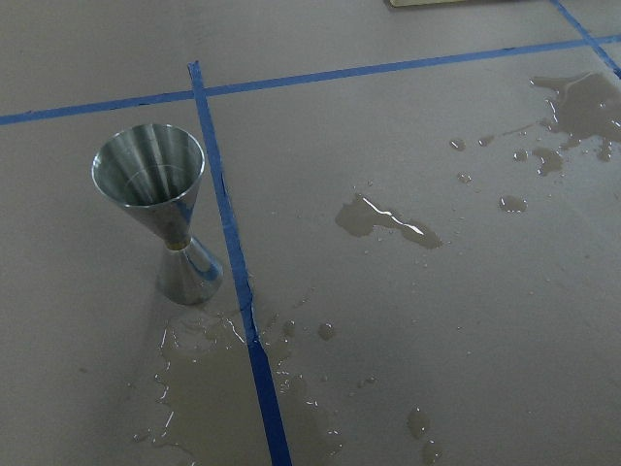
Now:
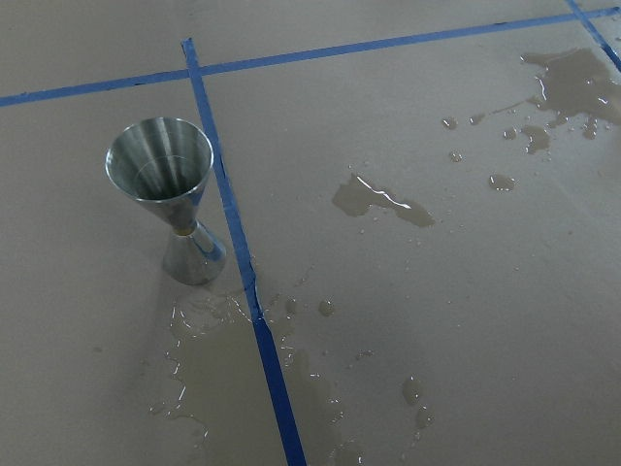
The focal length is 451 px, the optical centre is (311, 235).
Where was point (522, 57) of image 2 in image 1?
[532, 81]
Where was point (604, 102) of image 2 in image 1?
[618, 125]
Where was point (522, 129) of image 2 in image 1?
[533, 151]
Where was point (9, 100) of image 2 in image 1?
[14, 118]
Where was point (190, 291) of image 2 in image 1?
[184, 311]
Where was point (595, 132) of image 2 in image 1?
[610, 154]
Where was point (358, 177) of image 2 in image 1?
[362, 197]
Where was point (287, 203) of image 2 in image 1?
[288, 222]
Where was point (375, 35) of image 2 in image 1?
[382, 59]
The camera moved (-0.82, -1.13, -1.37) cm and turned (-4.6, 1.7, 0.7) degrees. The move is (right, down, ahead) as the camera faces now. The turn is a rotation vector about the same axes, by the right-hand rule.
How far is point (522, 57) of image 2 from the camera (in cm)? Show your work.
Match in image 1: (532, 81)
Lens distortion: small
With the camera's turn undone = (532, 81) rotated by (4.6, -1.7, -0.7) degrees = (520, 39)
Disparity in y = 39 - 57 = -18 px
Pixels from centre = 39 - 235 = -196 px
Depth = (focal length · move down - pixels from centre · move ahead) / disparity = (451 · (-1.13) - (-196) · (-1.37)) / (-18) = (-509.63 - 268.52) / (-18) = -778.15 / (-18) = 43.2 cm
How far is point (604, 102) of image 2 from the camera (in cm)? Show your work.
Match in image 1: (618, 125)
Lens distortion: small
With the camera's turn undone = (618, 125) rotated by (4.6, -1.7, -0.7) degrees = (604, 85)
Disparity in y = 85 - 102 = -17 px
Pixels from centre = 85 - 235 = -150 px
Depth = (focal length · move down - pixels from centre · move ahead) / disparity = (451 · (-1.13) - (-150) · (-1.37)) / (-17) = (-509.63 - 205.5) / (-17) = -715.13 / (-17) = 42.1 cm
